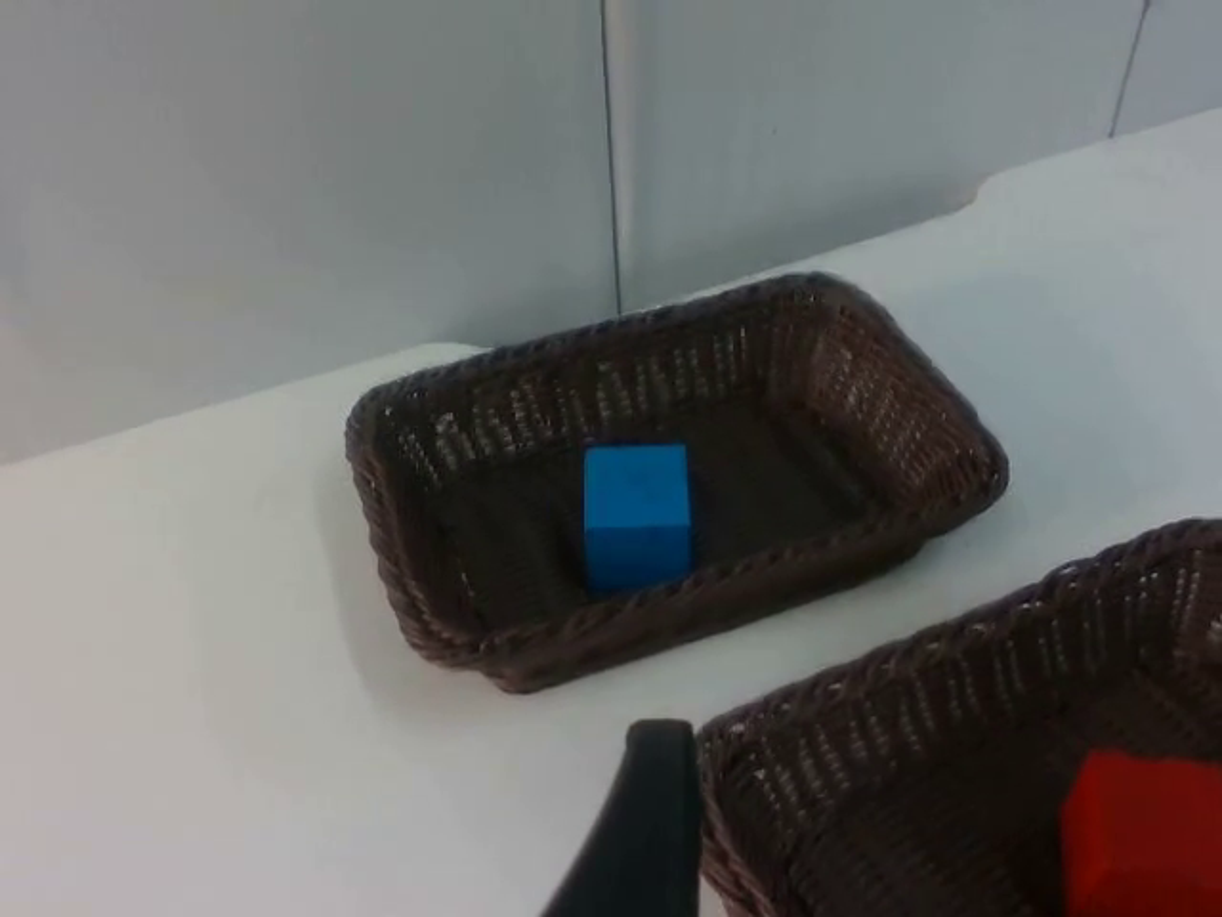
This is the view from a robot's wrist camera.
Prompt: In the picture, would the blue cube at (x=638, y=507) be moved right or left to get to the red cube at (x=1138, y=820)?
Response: right

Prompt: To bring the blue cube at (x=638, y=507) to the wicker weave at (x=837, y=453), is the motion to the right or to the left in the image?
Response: right

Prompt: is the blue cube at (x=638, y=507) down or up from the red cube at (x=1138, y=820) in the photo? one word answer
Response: up

